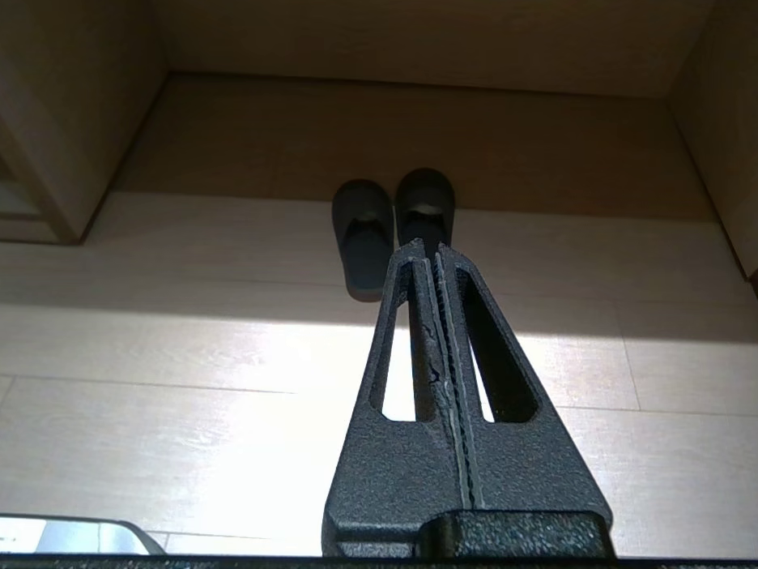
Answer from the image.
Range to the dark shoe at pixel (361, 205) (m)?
0.922 m.
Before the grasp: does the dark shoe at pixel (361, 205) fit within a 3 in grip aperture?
No.
